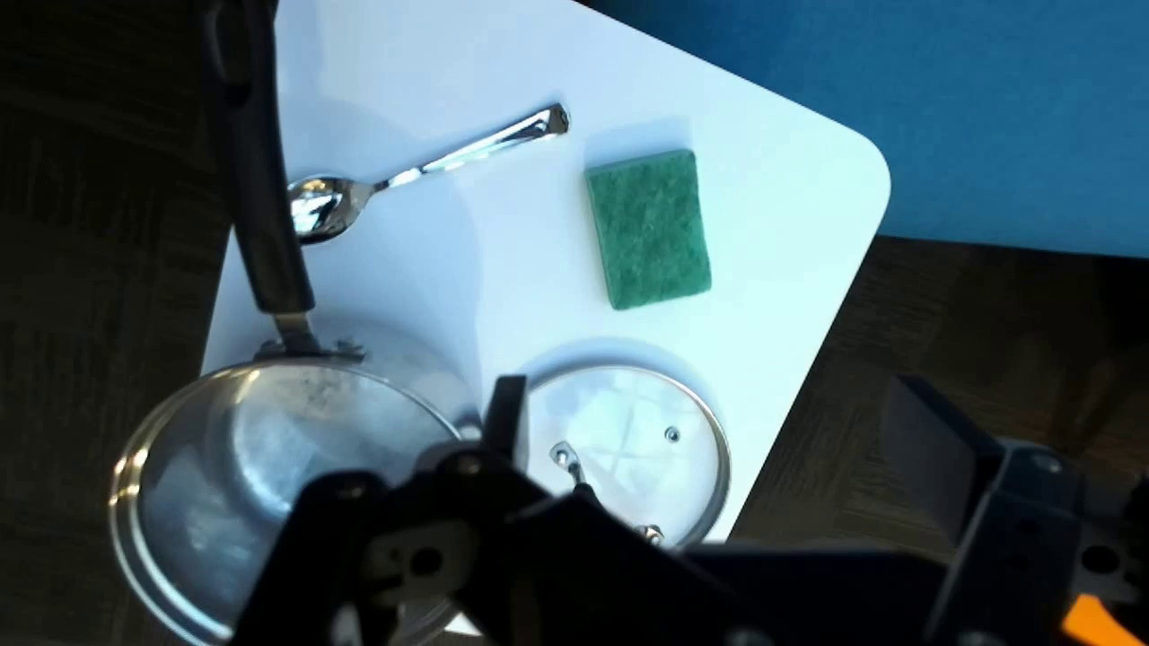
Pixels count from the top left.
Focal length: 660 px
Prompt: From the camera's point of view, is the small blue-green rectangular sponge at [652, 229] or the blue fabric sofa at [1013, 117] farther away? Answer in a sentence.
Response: The blue fabric sofa sits farther back.

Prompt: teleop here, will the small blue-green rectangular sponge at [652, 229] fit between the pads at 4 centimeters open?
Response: Nope

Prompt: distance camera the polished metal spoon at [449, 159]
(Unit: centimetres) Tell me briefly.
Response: Somewhere near 35.8 centimeters.

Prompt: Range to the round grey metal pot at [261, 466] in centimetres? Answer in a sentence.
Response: It's roughly 37.5 centimeters from the lens.

